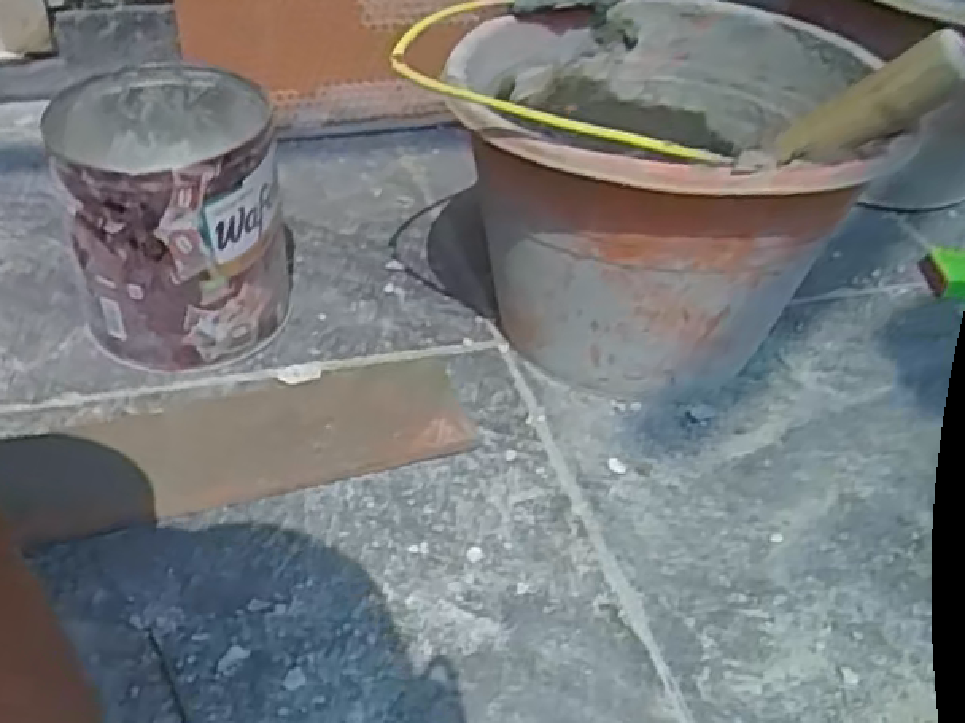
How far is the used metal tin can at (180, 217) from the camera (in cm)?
66.2
